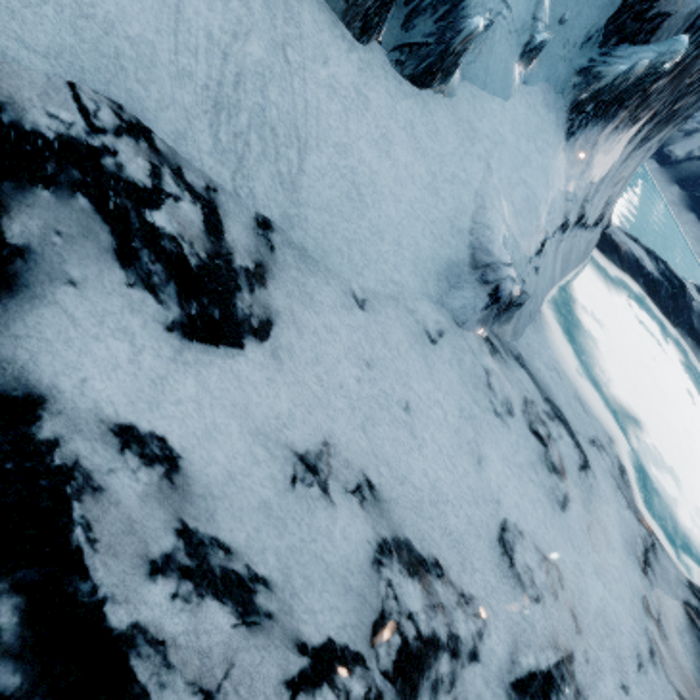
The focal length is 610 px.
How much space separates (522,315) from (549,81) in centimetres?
408

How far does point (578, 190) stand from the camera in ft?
42.8

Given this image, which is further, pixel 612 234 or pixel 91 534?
pixel 612 234

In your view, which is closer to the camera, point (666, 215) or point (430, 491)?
point (430, 491)

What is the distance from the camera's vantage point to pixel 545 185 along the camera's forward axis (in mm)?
11148

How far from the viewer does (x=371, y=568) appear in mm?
4398

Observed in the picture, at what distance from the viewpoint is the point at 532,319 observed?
11.3 meters

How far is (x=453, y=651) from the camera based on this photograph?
473 cm

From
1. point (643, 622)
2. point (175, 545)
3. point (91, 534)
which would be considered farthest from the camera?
point (643, 622)

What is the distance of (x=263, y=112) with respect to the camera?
5.86m

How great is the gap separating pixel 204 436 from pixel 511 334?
6.70 m

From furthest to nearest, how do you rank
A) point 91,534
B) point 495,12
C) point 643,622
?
point 495,12 > point 643,622 > point 91,534

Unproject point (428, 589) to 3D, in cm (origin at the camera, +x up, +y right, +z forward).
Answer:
(-194, 62, 486)

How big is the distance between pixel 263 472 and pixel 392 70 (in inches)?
219

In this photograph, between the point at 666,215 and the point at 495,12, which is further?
the point at 666,215

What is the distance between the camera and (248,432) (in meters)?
4.24

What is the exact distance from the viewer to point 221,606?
317 cm

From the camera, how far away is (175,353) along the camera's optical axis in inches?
160

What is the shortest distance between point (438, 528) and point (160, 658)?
129 inches

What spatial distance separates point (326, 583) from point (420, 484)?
6.48 feet

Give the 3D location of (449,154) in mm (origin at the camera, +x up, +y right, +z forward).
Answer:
(2526, 1249, 8727)

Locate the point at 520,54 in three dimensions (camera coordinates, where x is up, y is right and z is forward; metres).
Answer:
(4.42, 2.51, 10.38)

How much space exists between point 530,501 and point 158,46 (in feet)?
19.3
